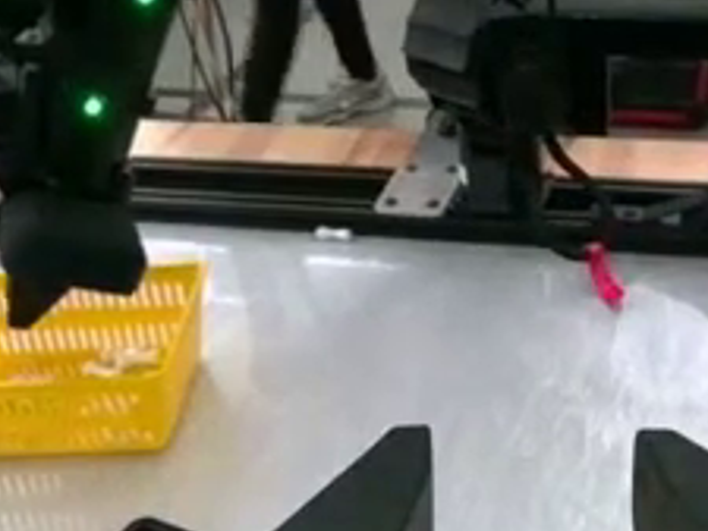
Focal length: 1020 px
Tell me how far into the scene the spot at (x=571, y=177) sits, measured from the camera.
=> 0.705 m.
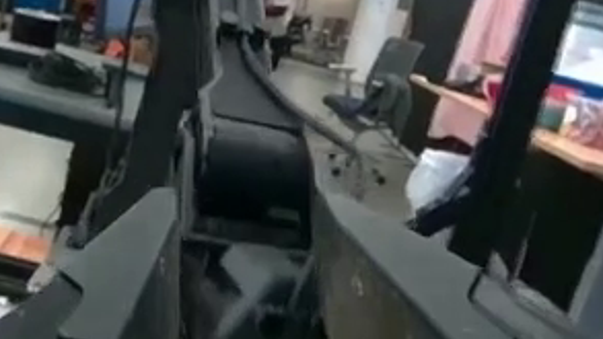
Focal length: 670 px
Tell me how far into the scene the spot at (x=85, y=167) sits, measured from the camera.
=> 1.005 m.
